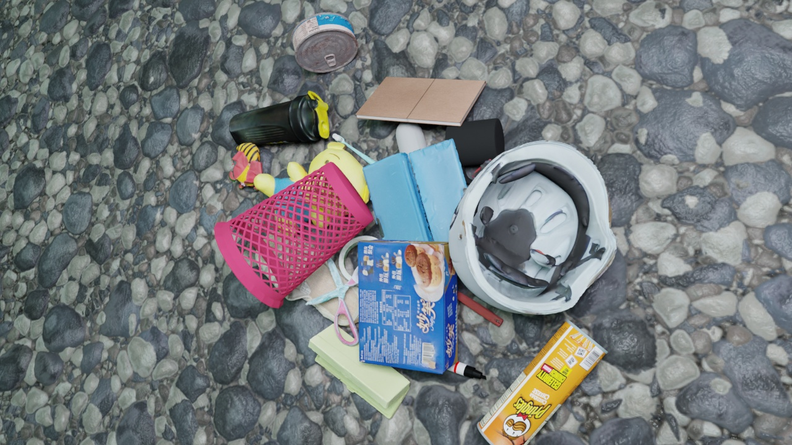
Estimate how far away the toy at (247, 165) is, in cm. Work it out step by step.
Opposite edges: (245, 142), (245, 186)
Real size across the view ≈ 9.3 cm
Apparent size = 186 - 142 = 44 px
Focal length ≈ 570 px
Depth = focal length · real size / apparent size = 570 · 9.3 / 44 = 120.5 cm
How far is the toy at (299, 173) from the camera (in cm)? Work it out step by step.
Opposite edges: (252, 181), (369, 189)
Real size across the view ≈ 22.7 cm
Apparent size = √((369 - 252)² + (189 - 181)²) = 117 px
Depth = focal length · real size / apparent size = 570 · 22.7 / 117 = 110.6 cm
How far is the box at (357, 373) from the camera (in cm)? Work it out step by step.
Opposite edges: (312, 337), (401, 402)
Real size across the view ≈ 19.5 cm
Apparent size = √((401 - 312)² + (402 - 337)²) = 110 px
Depth = focal length · real size / apparent size = 570 · 19.5 / 110 = 101.0 cm
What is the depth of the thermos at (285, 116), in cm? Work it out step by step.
Opposite edges: (231, 137), (328, 106)
Real size across the view ≈ 21.1 cm
Apparent size = √((328 - 231)² + (137 - 106)²) = 102 px
Depth = focal length · real size / apparent size = 570 · 21.1 / 102 = 117.9 cm
